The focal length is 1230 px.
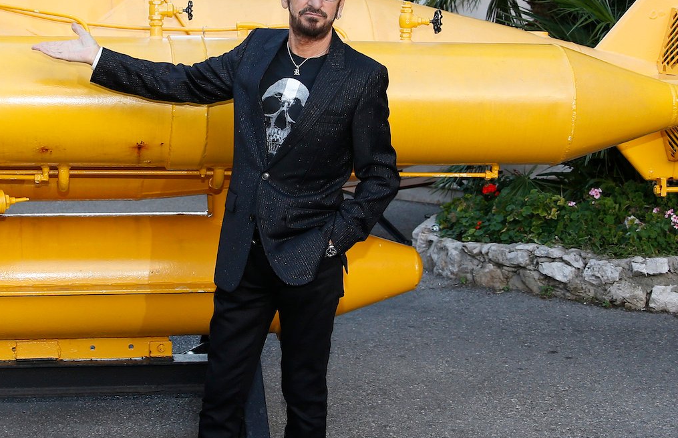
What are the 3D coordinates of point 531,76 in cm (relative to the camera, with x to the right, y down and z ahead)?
(70, -52, 458)

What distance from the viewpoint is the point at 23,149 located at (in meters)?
4.19

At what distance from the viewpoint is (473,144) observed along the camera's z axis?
4550mm

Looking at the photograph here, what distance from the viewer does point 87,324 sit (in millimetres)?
4704

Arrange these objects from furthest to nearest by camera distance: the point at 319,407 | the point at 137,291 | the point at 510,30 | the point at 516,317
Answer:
the point at 516,317 → the point at 510,30 → the point at 137,291 → the point at 319,407

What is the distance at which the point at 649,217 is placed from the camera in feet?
23.9

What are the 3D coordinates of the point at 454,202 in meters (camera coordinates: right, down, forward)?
(0.75, -0.11, 8.12)

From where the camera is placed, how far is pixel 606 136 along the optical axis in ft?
15.7

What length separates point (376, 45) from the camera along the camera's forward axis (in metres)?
4.53

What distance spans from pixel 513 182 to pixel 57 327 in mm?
3891

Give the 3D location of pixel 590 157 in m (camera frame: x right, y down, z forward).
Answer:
(1.54, -0.38, 7.72)

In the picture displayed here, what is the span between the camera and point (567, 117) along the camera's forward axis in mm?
4613

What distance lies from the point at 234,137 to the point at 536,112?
1234mm

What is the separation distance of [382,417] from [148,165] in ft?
5.10

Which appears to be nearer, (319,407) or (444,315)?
(319,407)

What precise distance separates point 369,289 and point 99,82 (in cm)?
151

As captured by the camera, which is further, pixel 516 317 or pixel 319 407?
pixel 516 317

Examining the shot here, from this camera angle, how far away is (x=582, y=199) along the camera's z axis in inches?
297

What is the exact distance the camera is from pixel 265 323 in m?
3.96

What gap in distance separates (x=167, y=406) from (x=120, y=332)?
63 cm

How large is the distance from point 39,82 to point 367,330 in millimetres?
2884

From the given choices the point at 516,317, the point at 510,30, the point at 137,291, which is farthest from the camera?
the point at 516,317
